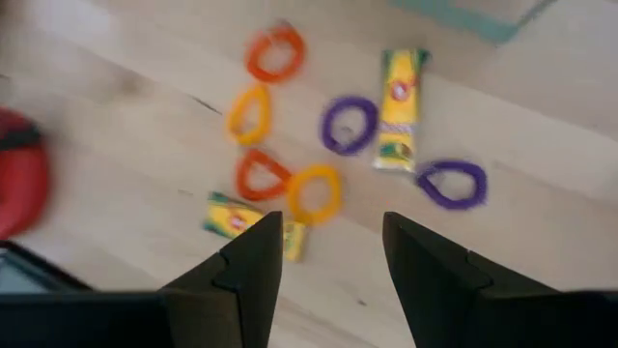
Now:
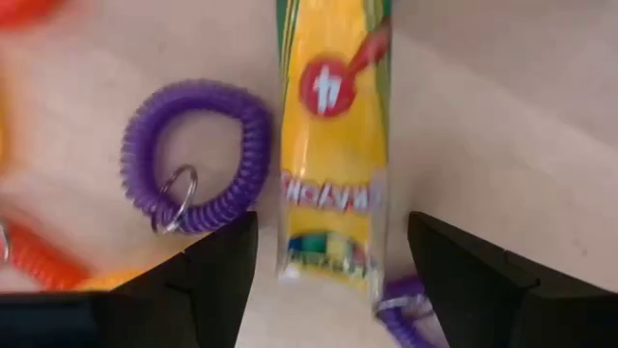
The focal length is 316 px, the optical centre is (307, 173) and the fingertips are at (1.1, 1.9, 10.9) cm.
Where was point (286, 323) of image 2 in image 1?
[377, 192]
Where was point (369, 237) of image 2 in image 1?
[412, 144]
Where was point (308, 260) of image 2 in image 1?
[386, 155]
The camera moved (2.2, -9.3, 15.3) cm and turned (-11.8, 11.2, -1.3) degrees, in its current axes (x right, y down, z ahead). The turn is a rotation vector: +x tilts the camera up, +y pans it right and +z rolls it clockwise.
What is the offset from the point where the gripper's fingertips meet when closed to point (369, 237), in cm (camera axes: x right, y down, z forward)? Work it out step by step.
Same point in image 1: (412, 144)
Lens distortion: small
Corrected for the turn = (412, 144) rotated by (11.8, -11.2, 1.3) degrees = (351, 81)
Shift in y = 81 - 237 = -156 px
Pixels from centre = 81 - 173 = -92 px
Depth = (focal length · move down - pixels from centre · move ahead) / shift = (316 · (-9.3) - (-92) · 15.3) / (-156) = (-2938.8 - (-1407.6)) / (-156) = -1531.2 / (-156) = 9.8 cm
Right of the camera = (x - centre x) · depth / focal length = (369 - 307) · 9.8 / 316 = 1.9 cm
Down from the camera = (y - centre y) · depth / focal length = (237 - 173) · 9.8 / 316 = 2.0 cm
Offset = (right, down, depth) - fingertips = (1.9, 2.0, 9.8) - (1.1, 1.9, 10.9) = (0.8, 0.1, -1.1) cm
Would closing now pinch that exact spot? yes
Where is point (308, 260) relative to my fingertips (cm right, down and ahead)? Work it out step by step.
Same point in image 1: (386, 155)
Lens distortion: small
Corrected for the turn = (386, 155) rotated by (11.8, -11.2, 1.3) degrees = (325, 90)
Shift in y = 90 - 260 = -170 px
Pixels from centre = 90 - 173 = -83 px
Depth = (focal length · move down - pixels from centre · move ahead) / shift = (316 · (-9.3) - (-83) · 15.3) / (-170) = (-2938.8 - (-1269.9)) / (-170) = -1668.9 / (-170) = 9.8 cm
Right of the camera = (x - centre x) · depth / focal length = (308 - 307) · 9.8 / 316 = 0.0 cm
Down from the camera = (y - centre y) · depth / focal length = (260 - 173) · 9.8 / 316 = 2.7 cm
Offset = (right, down, depth) - fingertips = (0.0, 2.7, 9.8) - (1.1, 1.9, 10.9) = (-1.1, 0.8, -1.1) cm
Would closing now pinch that exact spot? yes
